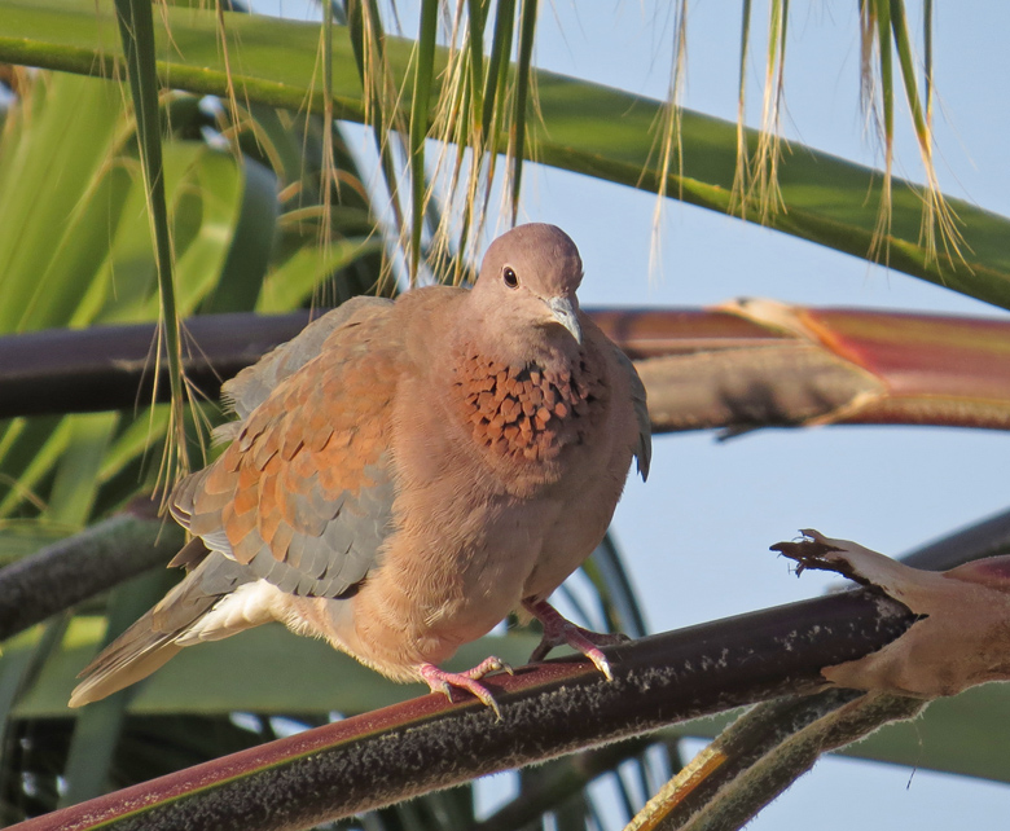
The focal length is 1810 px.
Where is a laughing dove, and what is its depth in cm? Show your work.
Pixel: (408, 476)
Edges: (70, 702), (610, 344)
Span in pixels = sqrt((610 - 70)^2 + (702 - 344)^2) = 648 px
True span: about 16.0 cm
Depth = focal length * true span / span in pixels = 1810 * 16.0 / 648 = 44.7 cm
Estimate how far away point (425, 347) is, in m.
0.46
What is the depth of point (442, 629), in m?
0.45
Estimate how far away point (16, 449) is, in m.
0.61
